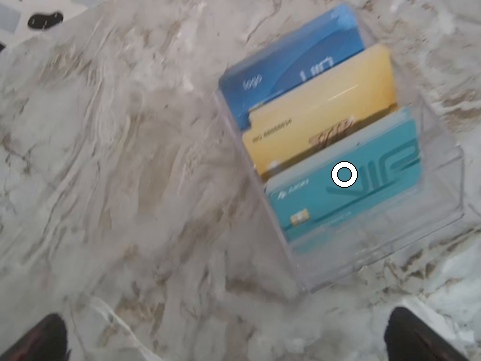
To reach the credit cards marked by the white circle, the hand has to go right.
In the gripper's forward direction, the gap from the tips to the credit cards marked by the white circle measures 9 cm.
